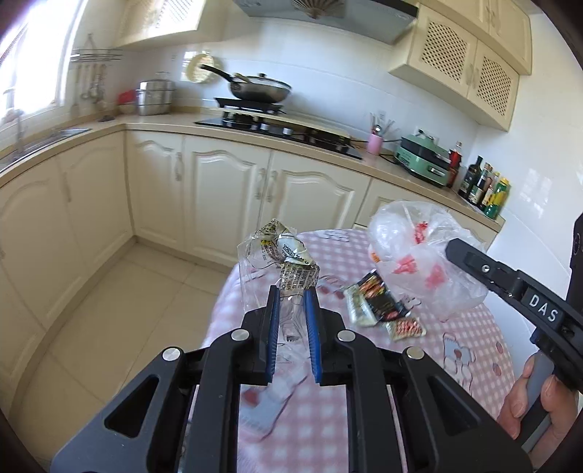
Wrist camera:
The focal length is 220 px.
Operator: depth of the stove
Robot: That's 93.9 centimetres.
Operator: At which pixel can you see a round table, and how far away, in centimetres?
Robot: This photo doesn't show any round table.
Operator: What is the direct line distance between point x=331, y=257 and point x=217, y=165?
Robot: Estimated: 71.7 centimetres.
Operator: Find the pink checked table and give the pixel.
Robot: x=456, y=349
